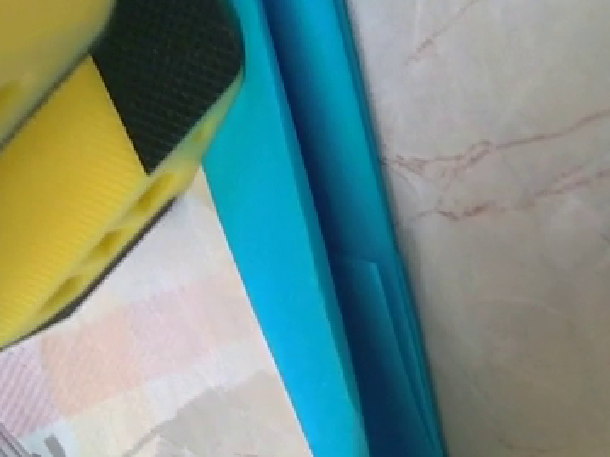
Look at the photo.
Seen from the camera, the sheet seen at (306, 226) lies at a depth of 9 centimeters.
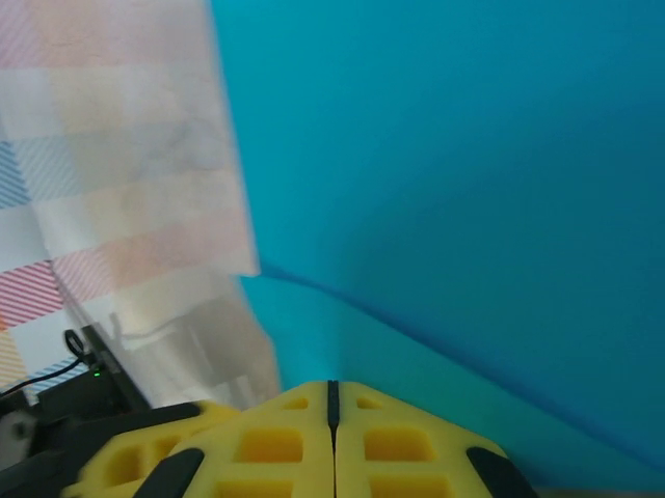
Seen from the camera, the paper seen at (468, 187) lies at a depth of 6 centimeters.
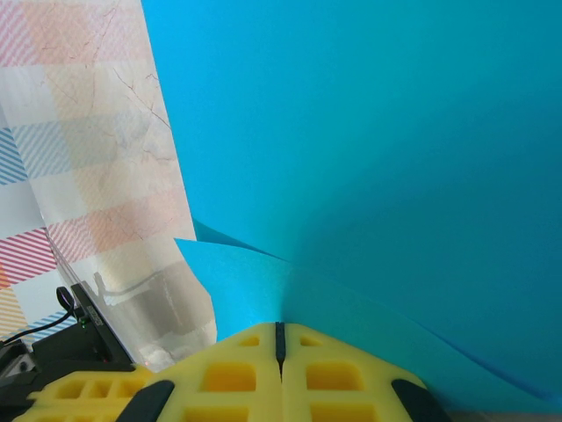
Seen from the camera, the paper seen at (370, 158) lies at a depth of 6 centimeters.
